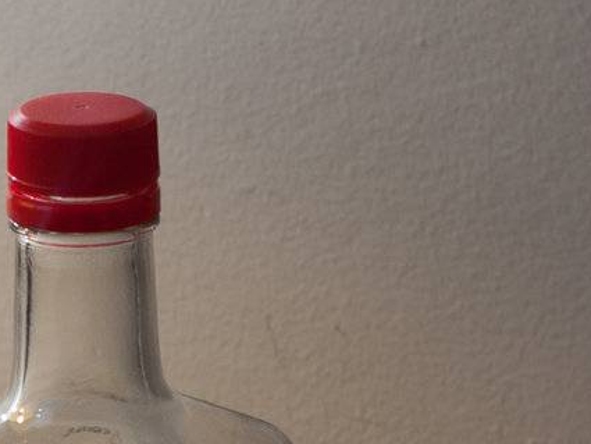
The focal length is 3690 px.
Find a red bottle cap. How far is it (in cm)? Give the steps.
Location: (82, 164)
Edges: (9, 162), (160, 166)
Size in pixels = sqrt((160 - 9)**2 + (166 - 162)**2) = 151 px
Actual size ~ 3.5 cm
Depth = focal length * actual size / size in pixels = 3690 * 3.5 / 151 = 85.5 cm
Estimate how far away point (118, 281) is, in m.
0.875
